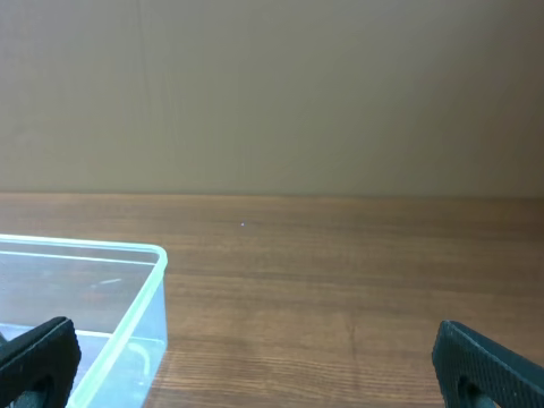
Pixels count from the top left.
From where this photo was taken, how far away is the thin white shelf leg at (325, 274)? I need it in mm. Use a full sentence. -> I can't tell, because I don't see any thin white shelf leg.
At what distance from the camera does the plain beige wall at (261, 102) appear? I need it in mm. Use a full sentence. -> From the viewpoint of this photo, the plain beige wall at (261, 102) is 576 mm away.
